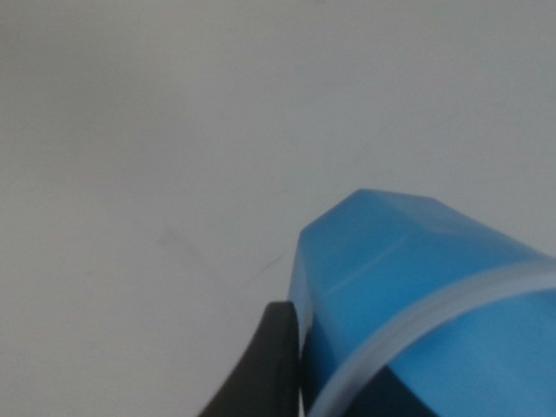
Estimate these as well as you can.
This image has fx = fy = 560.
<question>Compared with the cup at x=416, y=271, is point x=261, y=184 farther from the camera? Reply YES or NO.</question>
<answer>YES</answer>
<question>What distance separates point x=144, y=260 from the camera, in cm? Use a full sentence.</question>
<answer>The camera is separated from point x=144, y=260 by 22.8 cm.</answer>
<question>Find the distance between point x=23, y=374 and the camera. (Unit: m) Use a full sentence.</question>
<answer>From the viewpoint of this photo, point x=23, y=374 is 0.234 m away.</answer>
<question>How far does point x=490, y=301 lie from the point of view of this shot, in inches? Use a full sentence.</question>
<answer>In this image, the depth of point x=490, y=301 is roughly 6.9 in.</answer>
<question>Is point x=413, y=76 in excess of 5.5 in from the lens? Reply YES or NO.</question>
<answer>YES</answer>
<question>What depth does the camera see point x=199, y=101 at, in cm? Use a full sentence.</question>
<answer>Relative to the camera, point x=199, y=101 sits at a depth of 21.6 cm.</answer>
